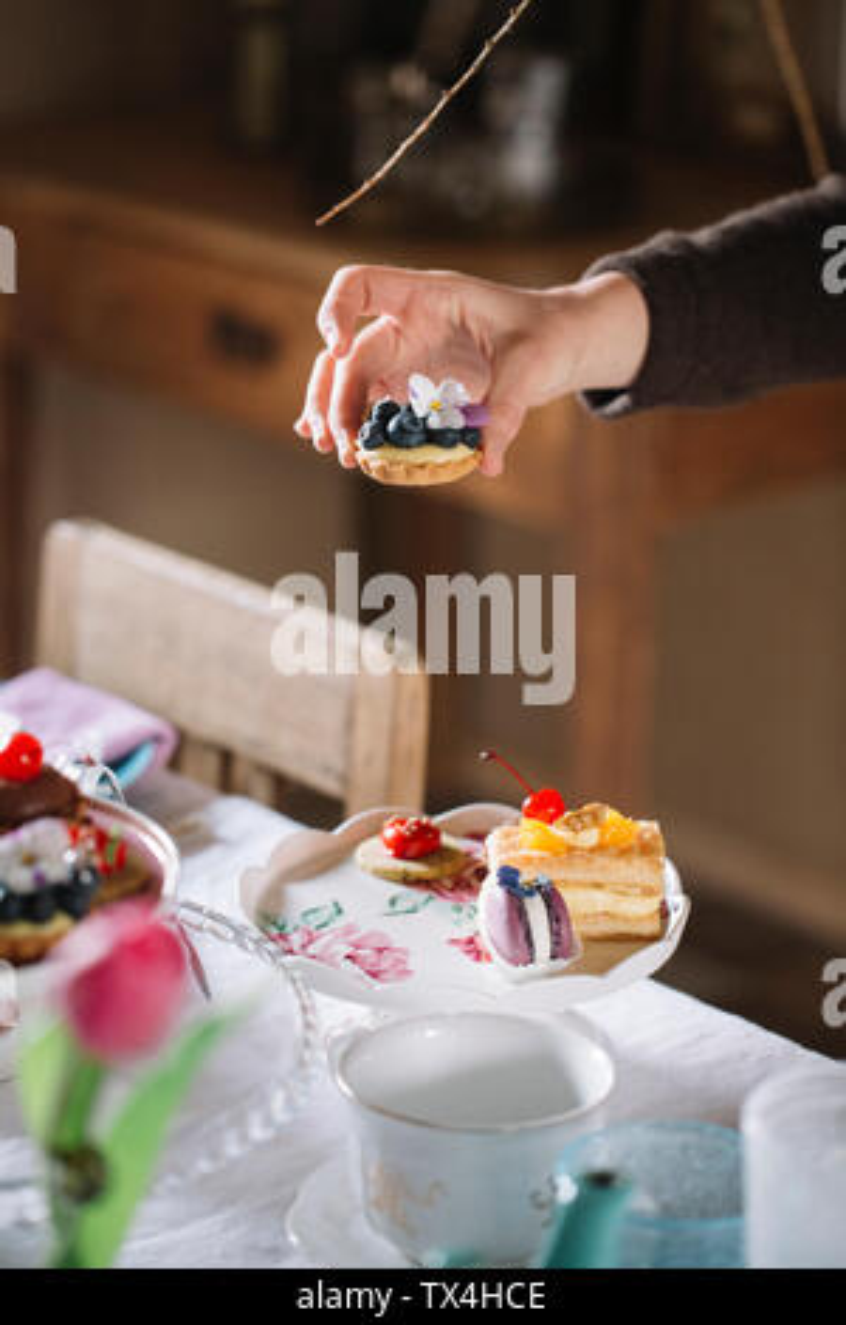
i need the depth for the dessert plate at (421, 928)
Roughly 1.424 m.
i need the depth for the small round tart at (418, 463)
Roughly 1.496 m.
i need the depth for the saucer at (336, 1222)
Roughly 1.284 m.
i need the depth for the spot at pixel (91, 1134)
Roughly 1.154 m.
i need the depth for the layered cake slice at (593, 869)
Roughly 1.394 m.
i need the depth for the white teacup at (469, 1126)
Roughly 1.215 m.
